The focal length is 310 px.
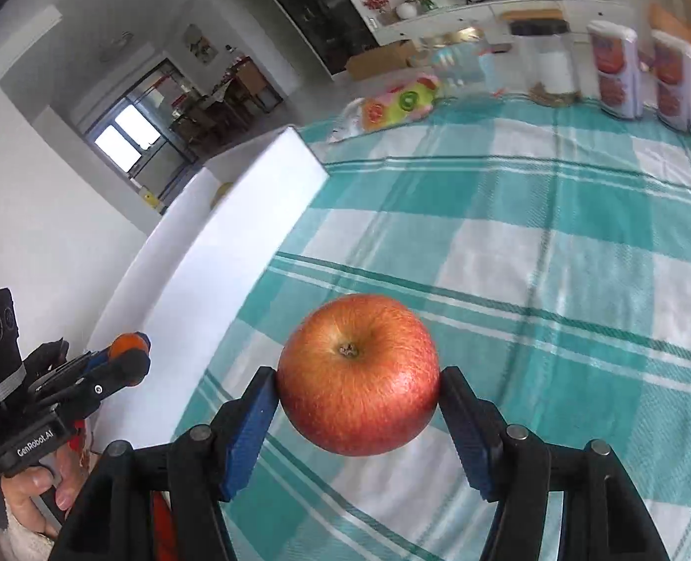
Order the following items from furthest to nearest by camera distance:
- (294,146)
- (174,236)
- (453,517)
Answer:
(174,236), (294,146), (453,517)

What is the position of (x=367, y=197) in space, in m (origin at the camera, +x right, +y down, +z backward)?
(0.026, -0.100, -0.357)

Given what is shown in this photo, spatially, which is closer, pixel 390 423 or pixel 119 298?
pixel 390 423

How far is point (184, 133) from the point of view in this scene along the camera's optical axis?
13.937 feet

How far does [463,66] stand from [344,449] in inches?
17.30

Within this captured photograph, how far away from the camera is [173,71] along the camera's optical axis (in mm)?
3943

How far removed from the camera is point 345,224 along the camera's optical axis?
349mm

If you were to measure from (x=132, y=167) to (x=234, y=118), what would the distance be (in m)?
2.265

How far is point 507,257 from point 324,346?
7.15 inches

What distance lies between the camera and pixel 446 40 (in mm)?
286

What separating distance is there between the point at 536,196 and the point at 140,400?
46.4 cm

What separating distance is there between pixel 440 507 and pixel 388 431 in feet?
0.363

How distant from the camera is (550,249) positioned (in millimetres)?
198

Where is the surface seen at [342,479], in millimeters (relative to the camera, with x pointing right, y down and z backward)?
(-3, 142, -185)

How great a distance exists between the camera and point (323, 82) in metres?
3.273

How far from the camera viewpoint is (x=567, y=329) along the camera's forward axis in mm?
161

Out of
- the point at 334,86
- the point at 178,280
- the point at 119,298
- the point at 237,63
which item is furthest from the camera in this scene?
the point at 237,63

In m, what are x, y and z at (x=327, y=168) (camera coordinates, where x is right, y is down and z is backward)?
(-0.029, -0.176, -0.457)

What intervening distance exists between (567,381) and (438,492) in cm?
10.6

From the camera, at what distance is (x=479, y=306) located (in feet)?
0.683

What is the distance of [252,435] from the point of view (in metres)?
0.082

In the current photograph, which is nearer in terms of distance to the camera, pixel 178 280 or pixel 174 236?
pixel 178 280
